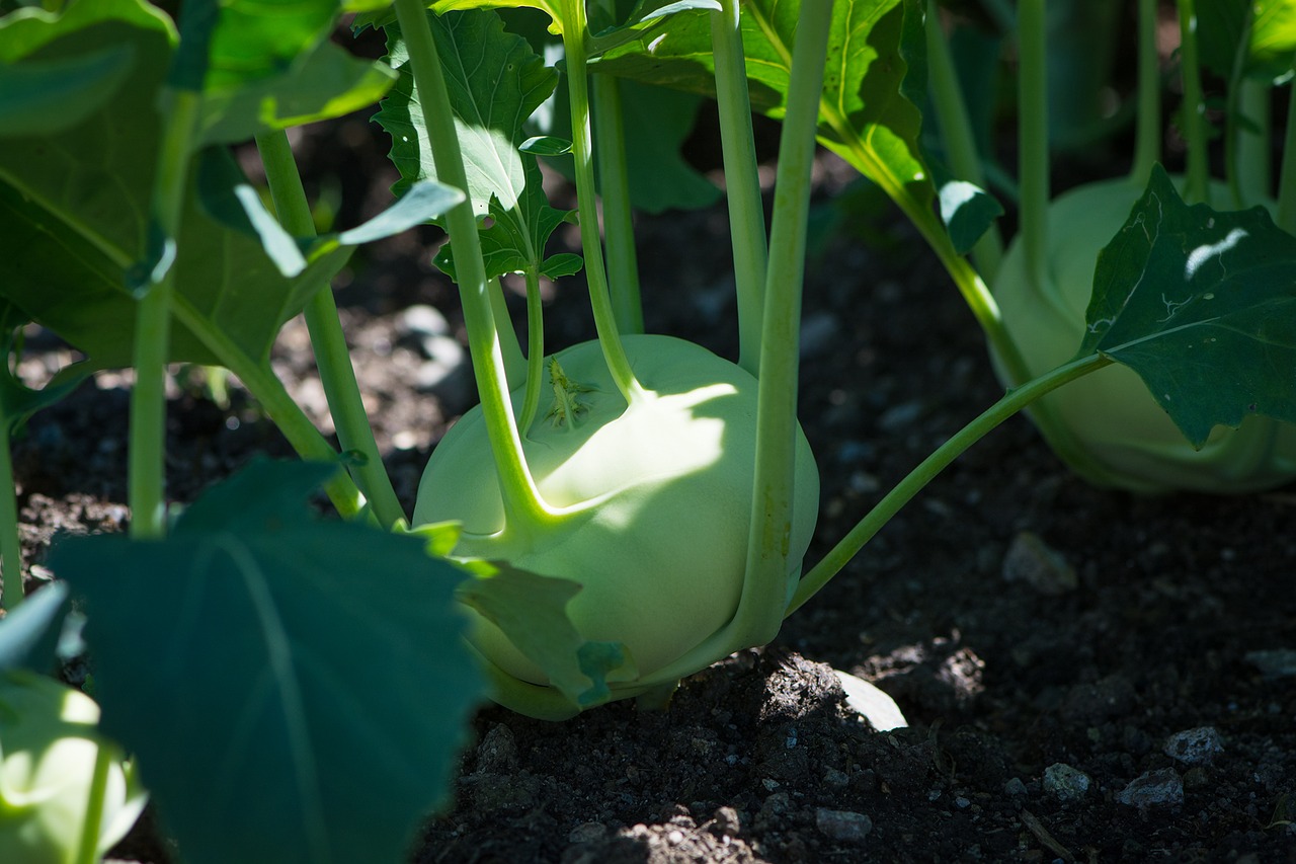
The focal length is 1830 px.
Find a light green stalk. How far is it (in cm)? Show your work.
Location: (158, 322)
Endpoints: (139, 536), (178, 88)
Span in the image = √((178 − 139)² + (536 − 88)²) = 450 px
True span ≈ 7.0 cm
Distance = focal length × true span ÷ span in the image = 1830 × 7.0 ÷ 450 = 28.5 cm
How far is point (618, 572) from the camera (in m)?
0.34
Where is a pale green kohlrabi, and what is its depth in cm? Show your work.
Location: (624, 498)
Endpoints: (417, 522), (806, 452)
Span in the image = √((806 − 417)² + (522 − 452)²) = 395 px
True span ≈ 7.5 cm
Distance = focal length × true span ÷ span in the image = 1830 × 7.5 ÷ 395 = 34.7 cm
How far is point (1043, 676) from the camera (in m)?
0.44
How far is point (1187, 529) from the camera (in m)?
0.49
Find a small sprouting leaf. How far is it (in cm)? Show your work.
Location: (476, 105)
Endpoints: (473, 209), (478, 12)
Span in the image = √((478 − 473)² + (209 − 12)²) = 197 px
True span ≈ 3.9 cm
Distance = focal length × true span ÷ span in the image = 1830 × 3.9 ÷ 197 = 36.2 cm
